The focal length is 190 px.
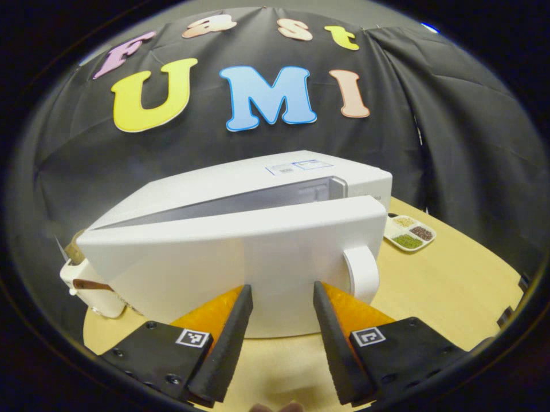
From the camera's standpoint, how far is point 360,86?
2.191ft

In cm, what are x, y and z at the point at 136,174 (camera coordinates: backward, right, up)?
(-52.6, -51.6, 13.6)

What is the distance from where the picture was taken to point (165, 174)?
0.577 m

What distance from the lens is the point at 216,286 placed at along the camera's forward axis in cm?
14.6

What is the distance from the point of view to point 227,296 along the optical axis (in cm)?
12.0

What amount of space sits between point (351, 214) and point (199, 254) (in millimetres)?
123

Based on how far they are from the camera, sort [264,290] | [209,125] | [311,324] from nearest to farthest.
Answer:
[264,290], [311,324], [209,125]

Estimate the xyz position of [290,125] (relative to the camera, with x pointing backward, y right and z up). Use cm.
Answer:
(-66.6, 6.0, 37.0)

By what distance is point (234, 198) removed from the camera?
19.3 centimetres

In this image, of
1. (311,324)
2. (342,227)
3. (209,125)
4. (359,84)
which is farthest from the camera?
(359,84)

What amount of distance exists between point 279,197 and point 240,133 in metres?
0.534

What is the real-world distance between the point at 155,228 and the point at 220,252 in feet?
0.219

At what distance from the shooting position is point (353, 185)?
0.196 m

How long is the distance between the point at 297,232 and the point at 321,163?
202 millimetres

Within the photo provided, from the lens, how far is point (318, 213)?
0.440ft

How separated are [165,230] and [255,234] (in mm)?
77

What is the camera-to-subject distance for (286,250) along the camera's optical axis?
13.4cm

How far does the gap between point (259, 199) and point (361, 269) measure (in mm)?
130

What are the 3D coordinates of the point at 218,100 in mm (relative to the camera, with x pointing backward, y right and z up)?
(-546, -212, 443)

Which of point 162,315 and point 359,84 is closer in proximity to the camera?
point 162,315

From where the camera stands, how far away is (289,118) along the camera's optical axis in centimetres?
65.3

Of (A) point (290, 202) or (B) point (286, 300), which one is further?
(A) point (290, 202)
